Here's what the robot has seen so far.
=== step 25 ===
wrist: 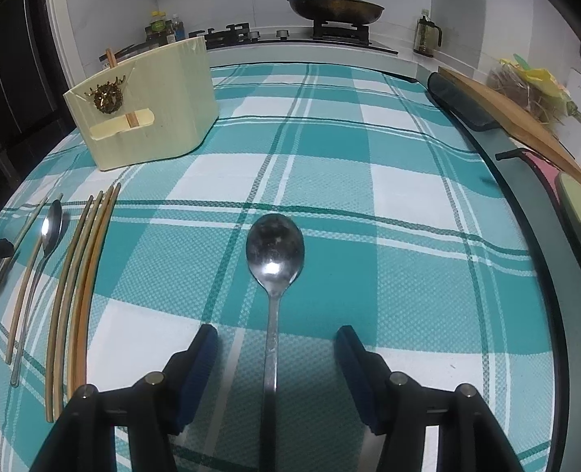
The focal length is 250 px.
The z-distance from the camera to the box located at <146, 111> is 19.8 cm.
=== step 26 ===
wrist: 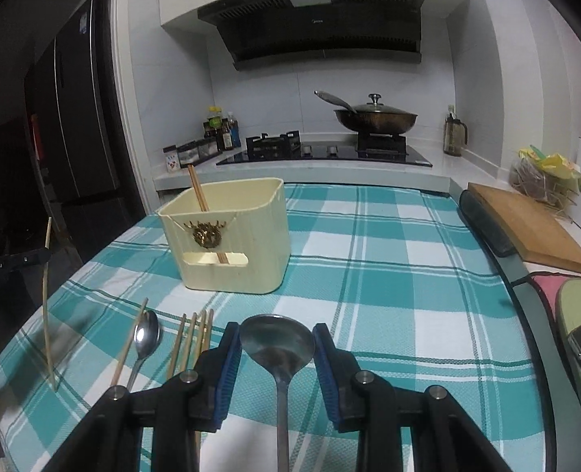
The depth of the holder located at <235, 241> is 29.3 cm.
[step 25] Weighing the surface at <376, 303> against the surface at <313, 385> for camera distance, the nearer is the surface at <313, 385>.
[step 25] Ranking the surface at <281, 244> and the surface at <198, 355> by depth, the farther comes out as the surface at <281, 244>.
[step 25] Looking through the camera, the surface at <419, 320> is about 12.8 cm away.
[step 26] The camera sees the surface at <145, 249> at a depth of 47.7 cm.
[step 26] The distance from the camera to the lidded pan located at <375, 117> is 73.3 cm.
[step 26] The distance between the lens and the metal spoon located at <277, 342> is 11.9 cm.
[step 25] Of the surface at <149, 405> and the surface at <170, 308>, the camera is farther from the surface at <170, 308>.
